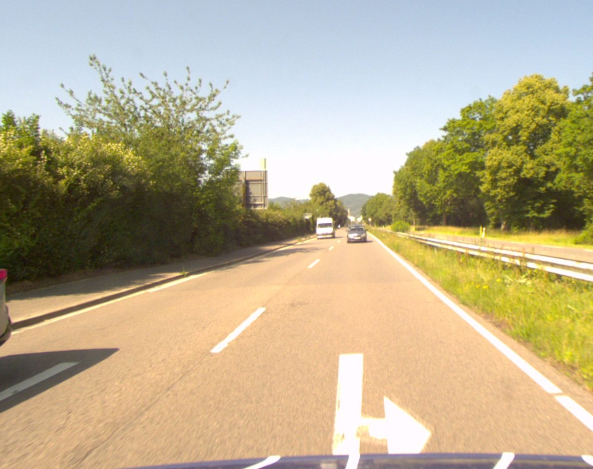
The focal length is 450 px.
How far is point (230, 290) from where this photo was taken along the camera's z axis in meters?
12.9

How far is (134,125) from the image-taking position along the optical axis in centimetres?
2253

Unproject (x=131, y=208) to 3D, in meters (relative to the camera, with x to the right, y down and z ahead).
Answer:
(-5.70, -0.93, 17.15)

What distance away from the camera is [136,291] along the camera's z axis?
43.5 feet

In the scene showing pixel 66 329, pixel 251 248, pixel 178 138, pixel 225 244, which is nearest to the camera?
pixel 66 329

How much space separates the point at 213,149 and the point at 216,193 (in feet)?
11.0

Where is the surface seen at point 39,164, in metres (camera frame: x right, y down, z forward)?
(-7.59, -2.11, 14.87)

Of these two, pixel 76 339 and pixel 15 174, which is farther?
pixel 15 174

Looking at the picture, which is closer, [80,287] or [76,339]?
[76,339]

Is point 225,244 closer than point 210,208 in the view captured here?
No

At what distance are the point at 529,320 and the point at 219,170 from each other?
21278mm

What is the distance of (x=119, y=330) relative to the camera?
8.62m

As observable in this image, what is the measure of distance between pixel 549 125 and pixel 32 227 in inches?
1832

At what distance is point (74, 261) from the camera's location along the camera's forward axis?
15023mm

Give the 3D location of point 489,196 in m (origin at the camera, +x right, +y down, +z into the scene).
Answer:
(20.06, -3.93, 44.50)

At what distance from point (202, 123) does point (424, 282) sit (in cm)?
1438

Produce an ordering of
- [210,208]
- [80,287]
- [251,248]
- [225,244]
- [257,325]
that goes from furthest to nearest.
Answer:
[251,248] → [225,244] → [210,208] → [80,287] → [257,325]

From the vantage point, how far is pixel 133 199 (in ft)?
55.7

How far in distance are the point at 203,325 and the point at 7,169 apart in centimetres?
728

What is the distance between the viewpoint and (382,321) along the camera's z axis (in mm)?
9463

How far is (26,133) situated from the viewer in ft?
48.3

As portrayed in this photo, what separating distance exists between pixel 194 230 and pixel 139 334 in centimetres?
1647

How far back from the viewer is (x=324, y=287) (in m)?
12.5
